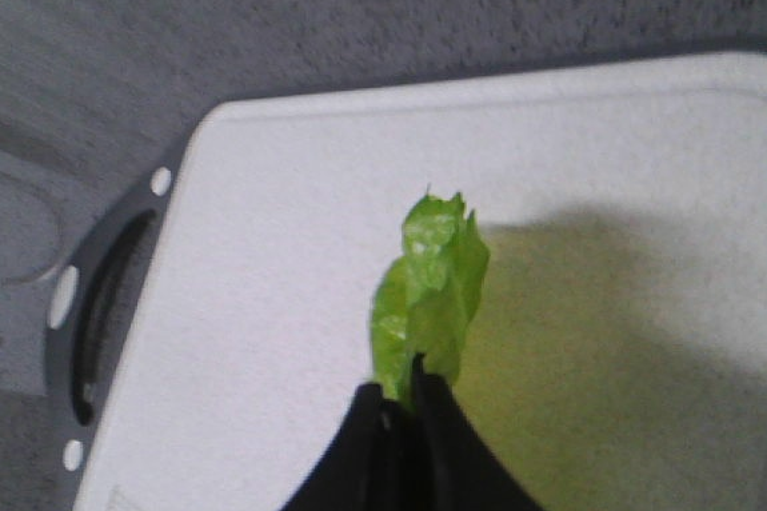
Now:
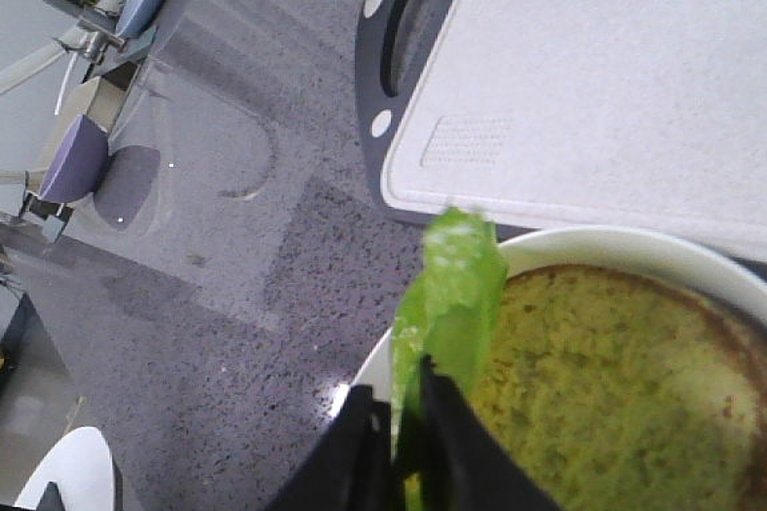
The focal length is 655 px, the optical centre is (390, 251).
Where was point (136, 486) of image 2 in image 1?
out of view
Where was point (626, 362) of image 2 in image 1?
out of view
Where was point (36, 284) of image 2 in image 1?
out of view
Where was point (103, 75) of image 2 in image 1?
out of view
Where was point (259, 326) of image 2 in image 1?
out of view
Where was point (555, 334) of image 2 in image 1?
out of view
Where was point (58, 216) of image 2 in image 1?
out of view
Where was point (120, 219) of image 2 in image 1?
out of view
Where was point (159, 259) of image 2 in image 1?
out of view
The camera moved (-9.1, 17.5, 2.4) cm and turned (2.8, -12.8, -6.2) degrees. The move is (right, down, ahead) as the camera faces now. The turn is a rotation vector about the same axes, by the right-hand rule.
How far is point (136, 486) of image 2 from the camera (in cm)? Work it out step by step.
Match in image 1: out of view, so can't triangulate
Depth ~ 41.2 cm
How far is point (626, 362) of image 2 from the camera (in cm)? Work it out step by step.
Match in image 1: out of view, so can't triangulate
Depth ~ 15.9 cm
